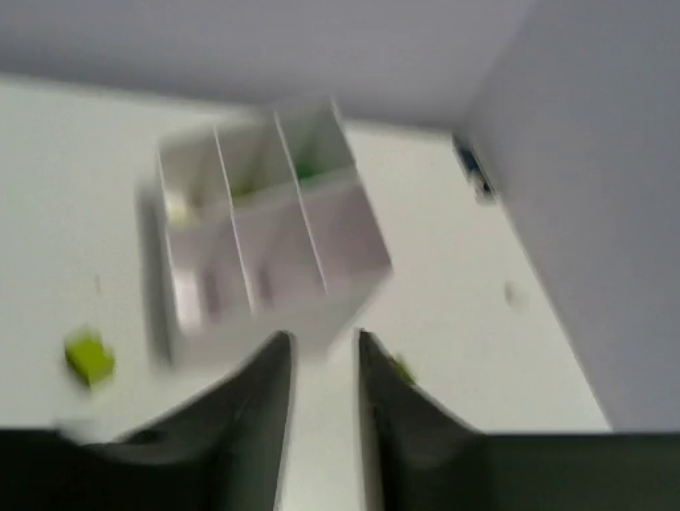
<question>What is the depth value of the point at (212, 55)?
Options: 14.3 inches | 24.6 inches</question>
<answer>24.6 inches</answer>
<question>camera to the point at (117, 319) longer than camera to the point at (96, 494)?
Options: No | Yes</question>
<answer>Yes</answer>
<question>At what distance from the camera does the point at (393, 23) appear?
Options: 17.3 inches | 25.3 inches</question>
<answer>25.3 inches</answer>
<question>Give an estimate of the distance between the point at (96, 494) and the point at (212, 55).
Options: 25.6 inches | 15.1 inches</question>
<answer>25.6 inches</answer>
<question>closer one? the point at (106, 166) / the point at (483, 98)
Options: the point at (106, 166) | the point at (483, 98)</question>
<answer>the point at (106, 166)</answer>
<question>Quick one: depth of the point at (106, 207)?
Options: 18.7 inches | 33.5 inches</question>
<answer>18.7 inches</answer>
